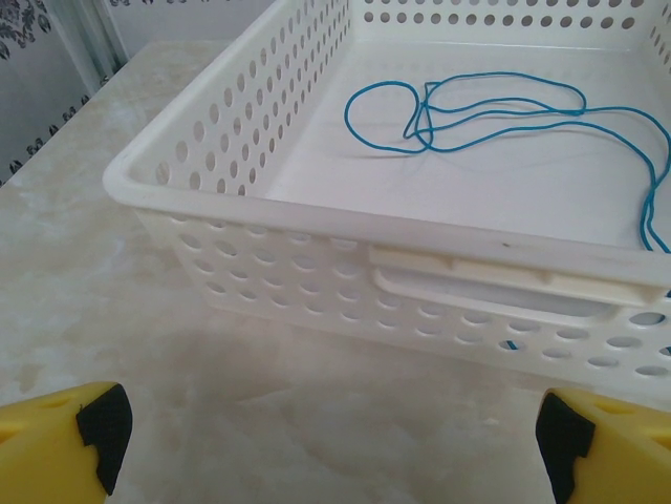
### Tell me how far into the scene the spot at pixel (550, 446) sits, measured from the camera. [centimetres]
8.9 centimetres.

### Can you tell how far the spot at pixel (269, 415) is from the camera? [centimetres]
16.1 centimetres.

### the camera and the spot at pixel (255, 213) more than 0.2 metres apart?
No.

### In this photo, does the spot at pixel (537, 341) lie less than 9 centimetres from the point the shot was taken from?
No.

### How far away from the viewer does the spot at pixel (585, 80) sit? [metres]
0.306 metres.

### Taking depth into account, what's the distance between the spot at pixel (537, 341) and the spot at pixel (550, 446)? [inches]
2.2 inches.

